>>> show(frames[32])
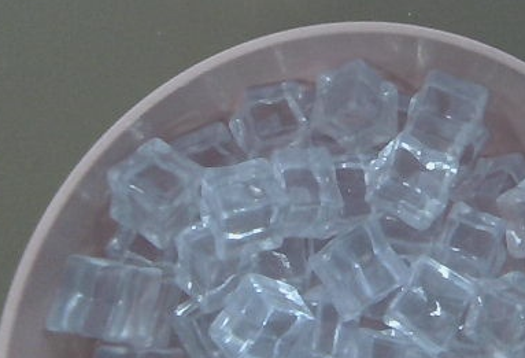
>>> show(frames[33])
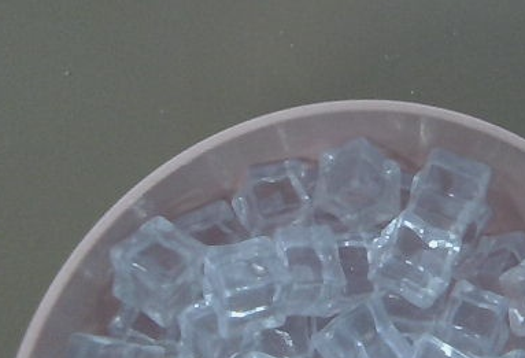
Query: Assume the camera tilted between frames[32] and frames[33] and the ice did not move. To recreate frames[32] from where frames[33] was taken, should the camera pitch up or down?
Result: down
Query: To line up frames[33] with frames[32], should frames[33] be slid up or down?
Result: up
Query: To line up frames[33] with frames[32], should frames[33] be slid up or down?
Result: up
